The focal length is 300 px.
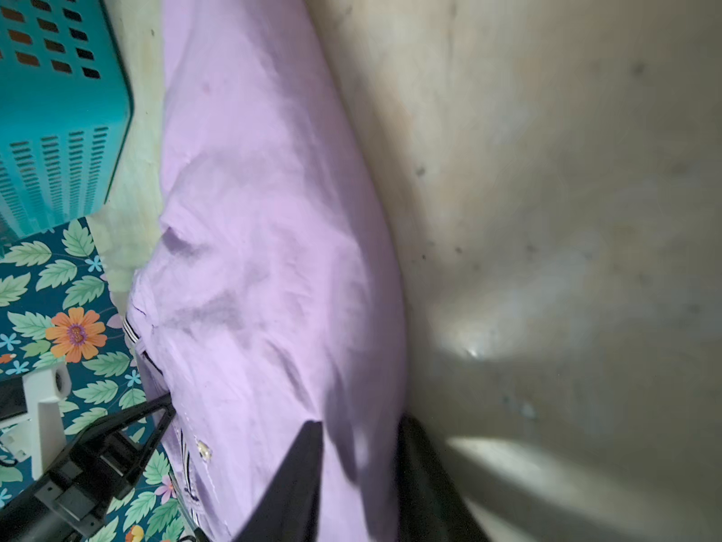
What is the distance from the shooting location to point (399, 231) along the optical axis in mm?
76

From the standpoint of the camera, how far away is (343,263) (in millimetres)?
74

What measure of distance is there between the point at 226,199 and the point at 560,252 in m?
0.094

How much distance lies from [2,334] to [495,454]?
0.833 meters

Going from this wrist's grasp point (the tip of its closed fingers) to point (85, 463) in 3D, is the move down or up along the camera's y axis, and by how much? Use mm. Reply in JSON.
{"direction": "down", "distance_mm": 110}

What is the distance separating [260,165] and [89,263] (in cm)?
76.7

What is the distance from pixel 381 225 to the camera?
75 mm

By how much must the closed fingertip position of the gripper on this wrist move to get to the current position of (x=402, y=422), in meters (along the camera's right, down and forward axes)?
(0.016, -0.009, -0.006)

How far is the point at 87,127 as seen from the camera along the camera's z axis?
183 millimetres

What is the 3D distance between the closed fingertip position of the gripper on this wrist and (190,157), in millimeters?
112

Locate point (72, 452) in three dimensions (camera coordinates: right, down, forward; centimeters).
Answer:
(-25.3, 14.7, 25.3)

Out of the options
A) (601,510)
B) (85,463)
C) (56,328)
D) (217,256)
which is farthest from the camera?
(56,328)

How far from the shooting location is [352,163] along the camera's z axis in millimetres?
72

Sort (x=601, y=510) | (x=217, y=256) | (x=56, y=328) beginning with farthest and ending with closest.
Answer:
(x=56, y=328) > (x=217, y=256) > (x=601, y=510)

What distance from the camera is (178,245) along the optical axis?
14.7cm

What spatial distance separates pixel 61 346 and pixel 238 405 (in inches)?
28.17

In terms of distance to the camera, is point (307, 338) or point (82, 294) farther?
point (82, 294)

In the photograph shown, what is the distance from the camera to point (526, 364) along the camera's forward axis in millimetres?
66

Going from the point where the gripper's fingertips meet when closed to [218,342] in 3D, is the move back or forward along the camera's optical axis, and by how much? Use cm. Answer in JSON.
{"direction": "forward", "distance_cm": 3.5}

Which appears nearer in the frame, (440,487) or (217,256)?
(440,487)

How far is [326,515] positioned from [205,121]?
0.123 m

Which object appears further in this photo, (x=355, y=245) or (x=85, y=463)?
(x=85, y=463)

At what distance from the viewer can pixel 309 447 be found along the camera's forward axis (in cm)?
8.1

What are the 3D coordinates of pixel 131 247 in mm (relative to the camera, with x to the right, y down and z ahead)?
(-252, -24, 319)

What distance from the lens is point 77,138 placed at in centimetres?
19.1

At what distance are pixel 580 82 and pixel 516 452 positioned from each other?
7.2cm

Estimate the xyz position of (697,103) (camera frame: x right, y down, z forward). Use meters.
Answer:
(0.044, -0.021, 0.042)
